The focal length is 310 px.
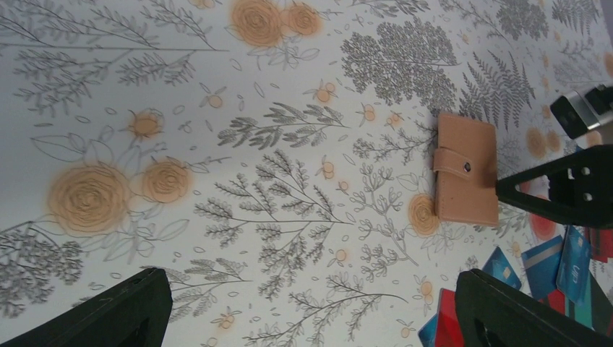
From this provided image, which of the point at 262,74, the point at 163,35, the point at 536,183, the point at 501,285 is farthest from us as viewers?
the point at 536,183

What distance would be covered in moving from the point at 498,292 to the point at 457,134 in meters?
0.261

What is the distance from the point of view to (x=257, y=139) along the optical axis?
0.230 metres

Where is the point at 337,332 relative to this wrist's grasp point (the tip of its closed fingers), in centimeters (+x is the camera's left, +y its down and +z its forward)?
(-2.0, 8.6, 13.8)

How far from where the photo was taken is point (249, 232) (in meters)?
0.217

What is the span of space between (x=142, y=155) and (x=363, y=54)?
20.5 centimetres

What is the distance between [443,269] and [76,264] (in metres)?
0.283

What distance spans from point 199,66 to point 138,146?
0.230 feet

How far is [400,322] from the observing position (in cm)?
26.0

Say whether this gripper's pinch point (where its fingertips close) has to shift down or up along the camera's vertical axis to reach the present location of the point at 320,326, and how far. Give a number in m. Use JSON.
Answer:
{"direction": "down", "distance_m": 0.078}

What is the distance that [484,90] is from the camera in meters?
0.358

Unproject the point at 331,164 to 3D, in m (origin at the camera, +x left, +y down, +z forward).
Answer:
(-0.019, -0.007, 0.254)

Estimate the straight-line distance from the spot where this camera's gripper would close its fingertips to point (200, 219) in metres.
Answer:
0.131

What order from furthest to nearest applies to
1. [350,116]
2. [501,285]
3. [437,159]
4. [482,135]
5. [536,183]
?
1. [536,183]
2. [482,135]
3. [437,159]
4. [350,116]
5. [501,285]

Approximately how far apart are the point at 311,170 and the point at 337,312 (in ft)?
0.359

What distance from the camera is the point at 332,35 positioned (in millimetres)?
275

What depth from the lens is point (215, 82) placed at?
22.3cm

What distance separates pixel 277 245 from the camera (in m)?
0.225

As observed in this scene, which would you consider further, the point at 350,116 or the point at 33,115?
the point at 350,116

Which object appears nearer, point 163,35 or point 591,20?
point 163,35

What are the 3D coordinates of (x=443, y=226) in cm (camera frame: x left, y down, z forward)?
(-12.9, 5.1, 29.7)

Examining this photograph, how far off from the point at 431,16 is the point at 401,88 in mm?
107

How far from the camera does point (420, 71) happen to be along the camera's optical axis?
1.038 feet

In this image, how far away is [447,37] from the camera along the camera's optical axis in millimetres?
345

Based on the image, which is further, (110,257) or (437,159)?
(437,159)

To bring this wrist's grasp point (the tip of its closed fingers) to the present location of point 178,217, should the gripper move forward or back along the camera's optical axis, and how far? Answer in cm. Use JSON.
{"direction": "forward", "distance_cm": 10.4}

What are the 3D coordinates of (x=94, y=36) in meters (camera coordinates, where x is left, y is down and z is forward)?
(0.134, -0.085, 0.194)
